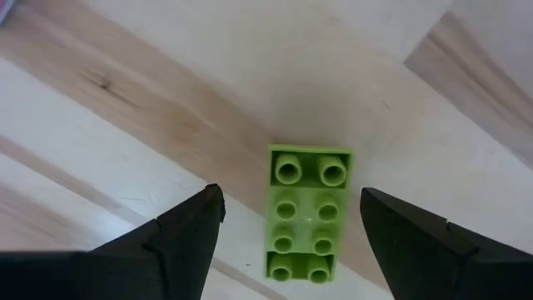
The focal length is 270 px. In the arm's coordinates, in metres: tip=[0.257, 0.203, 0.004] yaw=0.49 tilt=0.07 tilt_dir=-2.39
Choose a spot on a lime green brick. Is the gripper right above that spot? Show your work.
Lime green brick: pixel (307, 212)
Going straight down, the gripper lands at: (292, 197)
Error right in the picture ≈ 0.007 m
Error up in the picture ≈ -0.005 m
Picture right, in the arm's axes = (cos(yaw), sin(yaw)) = (cos(0.49), sin(0.49)) = (0.882, 0.471)
Picture up, in the arm's axes = (-sin(yaw), cos(yaw)) = (-0.471, 0.882)
Move = error right * picture right + error up * picture up = 0.007 * (0.882, 0.471) + (-0.005) * (-0.471, 0.882) = (0.009, -0.001) m
Target = tip + move = (0.257, 0.203) + (0.009, -0.001) = (0.266, 0.202) m
Distance to move = sqrt(0.009^2 + (-0.001)^2) = 0.009 m
Lined up (within 0.02 m)? 0.009 < 0.02, so yes
